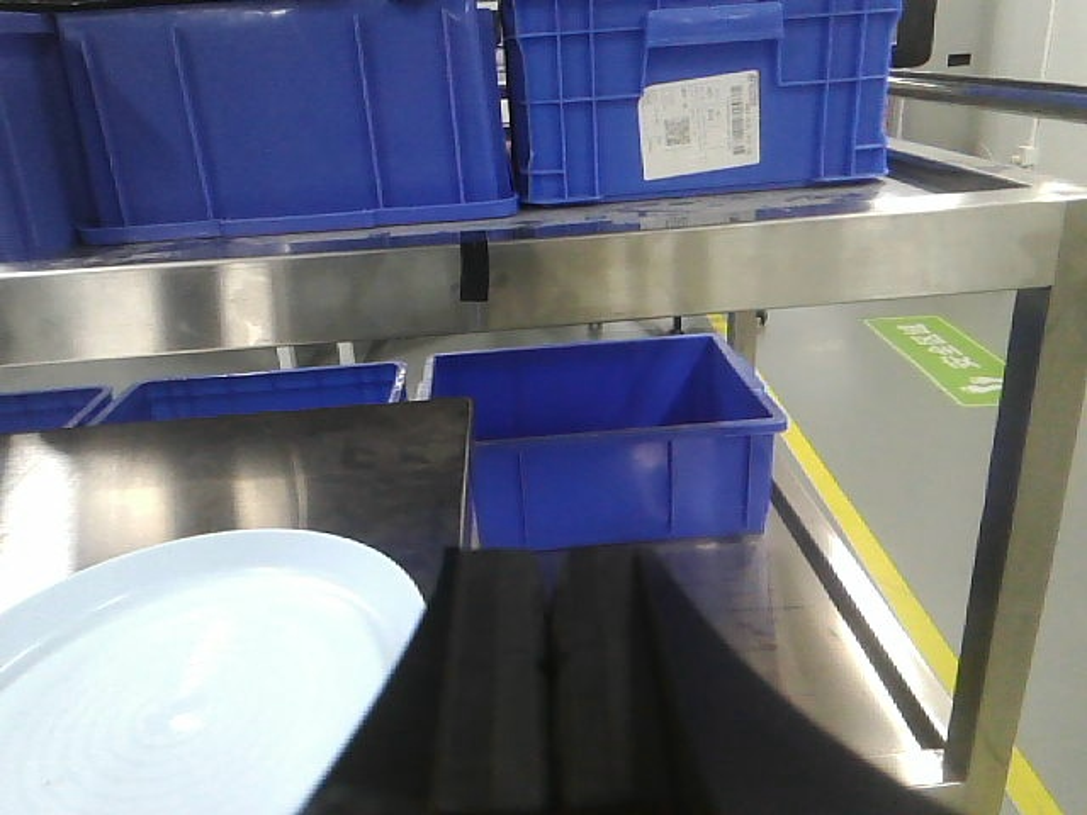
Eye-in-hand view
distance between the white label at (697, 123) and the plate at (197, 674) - 556 mm
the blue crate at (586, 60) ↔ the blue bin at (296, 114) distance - 230 mm
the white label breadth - 97 mm
